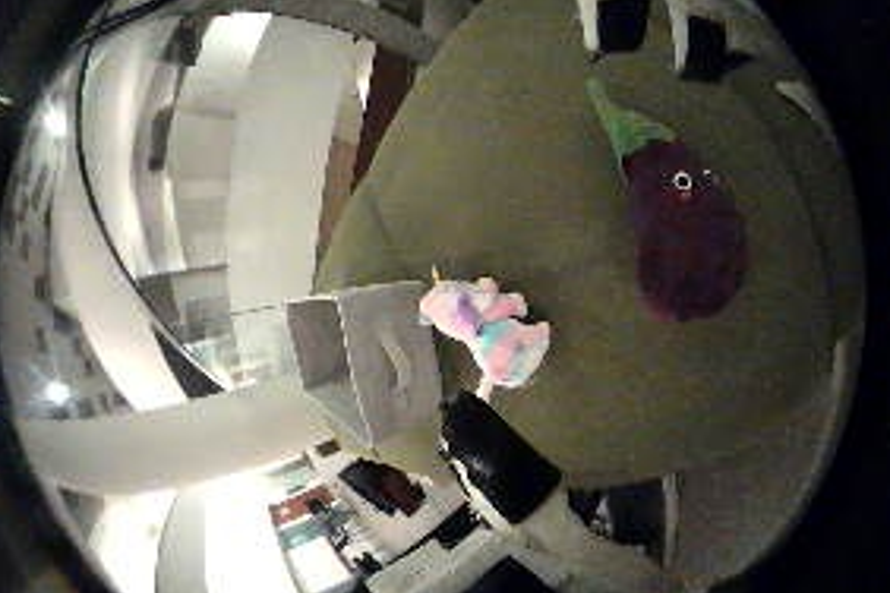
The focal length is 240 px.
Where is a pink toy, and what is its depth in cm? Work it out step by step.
Pixel: (471, 313)
Endpoints: (454, 282), (527, 376)
Apparent span = √((527 − 454)² + (376 − 282)²) = 119 px
Actual span ≈ 12.1 cm
Distance from the camera = focal length × actual span ÷ apparent span = 240 × 12.1 ÷ 119 = 24.4 cm
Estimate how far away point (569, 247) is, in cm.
23.6
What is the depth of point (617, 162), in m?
0.179
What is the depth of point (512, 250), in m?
0.282
